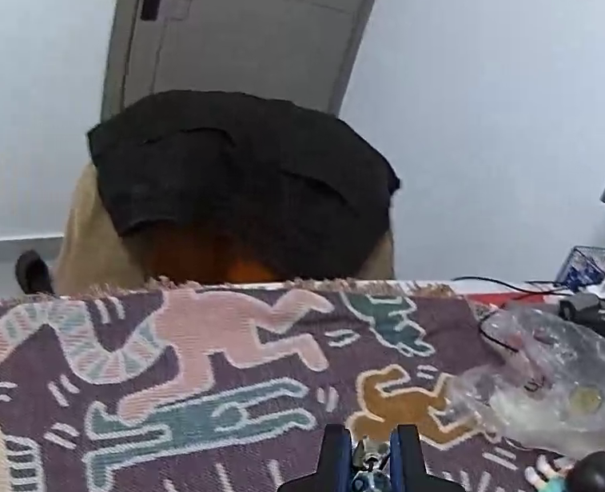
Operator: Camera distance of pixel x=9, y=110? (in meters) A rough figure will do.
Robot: About 1.39 meters
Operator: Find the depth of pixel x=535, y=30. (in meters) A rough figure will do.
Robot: About 1.03 meters
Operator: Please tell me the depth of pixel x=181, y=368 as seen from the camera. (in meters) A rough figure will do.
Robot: About 0.48 meters
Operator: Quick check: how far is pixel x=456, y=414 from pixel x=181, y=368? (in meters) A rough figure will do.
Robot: About 0.30 meters
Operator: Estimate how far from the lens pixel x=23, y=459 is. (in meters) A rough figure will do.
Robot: About 0.34 meters
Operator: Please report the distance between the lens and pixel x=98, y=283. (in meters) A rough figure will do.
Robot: About 0.65 meters
